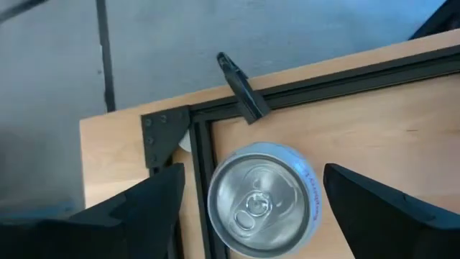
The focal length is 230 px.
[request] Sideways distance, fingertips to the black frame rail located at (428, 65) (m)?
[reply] right: 0.154 meters
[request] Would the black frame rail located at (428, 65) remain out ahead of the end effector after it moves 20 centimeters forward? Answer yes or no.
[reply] no
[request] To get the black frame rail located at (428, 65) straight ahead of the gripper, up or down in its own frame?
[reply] up
